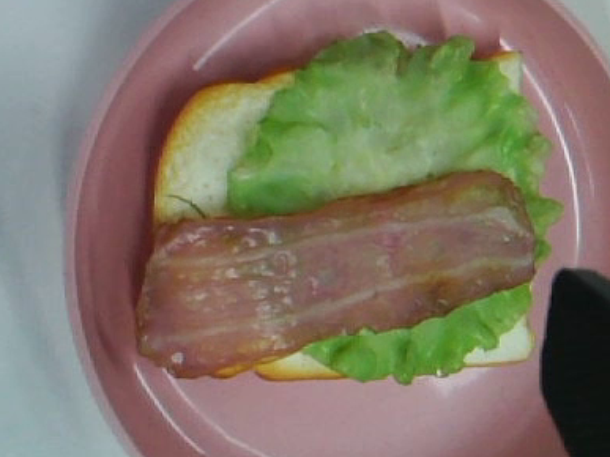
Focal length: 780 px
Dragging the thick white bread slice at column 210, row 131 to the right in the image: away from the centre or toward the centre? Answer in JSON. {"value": "toward the centre"}
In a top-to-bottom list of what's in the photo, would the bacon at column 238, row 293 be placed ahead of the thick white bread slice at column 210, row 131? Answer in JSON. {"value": "no"}
